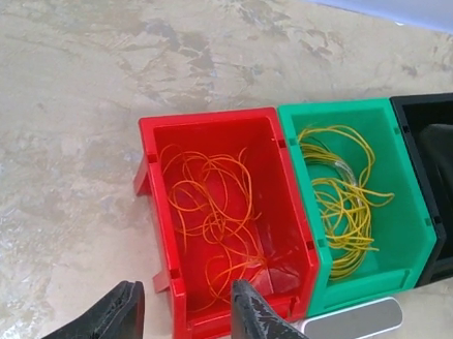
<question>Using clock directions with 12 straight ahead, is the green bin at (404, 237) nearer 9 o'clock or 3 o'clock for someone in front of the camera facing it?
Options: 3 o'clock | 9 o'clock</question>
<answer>9 o'clock</answer>
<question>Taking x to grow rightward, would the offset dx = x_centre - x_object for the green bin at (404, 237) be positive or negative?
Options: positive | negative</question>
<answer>negative</answer>
